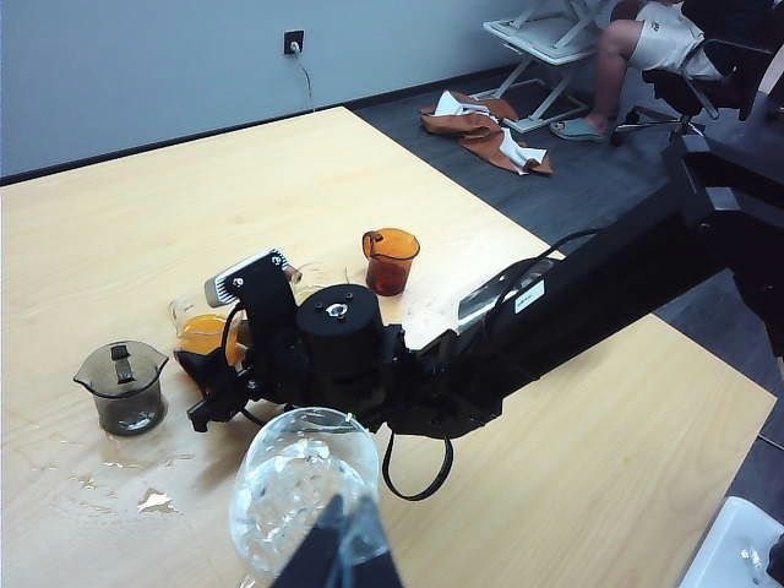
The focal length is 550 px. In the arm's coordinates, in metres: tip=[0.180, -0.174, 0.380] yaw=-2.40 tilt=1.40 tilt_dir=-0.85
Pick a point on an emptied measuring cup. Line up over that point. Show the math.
Emptied measuring cup: at (120, 373)
Where the gripper would land: below the image
Offset right in the image ~ -0.201 m
Offset up in the image ~ 0.279 m
Image right, in the arm's axes = (cos(yaw), sin(yaw)) = (cos(-2.40), sin(-2.40)) = (-0.737, -0.675)
Image up, in the arm's axes = (-sin(yaw), cos(yaw)) = (0.675, -0.737)
Move = offset right * image right + offset up * image up = -0.201 * (-0.737, -0.675) + 0.279 * (0.675, -0.737) = (0.336, -0.070) m
New position = tip + move = (0.180, -0.174) + (0.336, -0.070) = (0.516, -0.244) m
Length of the move = sqrt(0.336**2 + (-0.070)**2) = 0.343 m
Lined up before the move (within 0.02 m)? 0.343 >= 0.02, so no
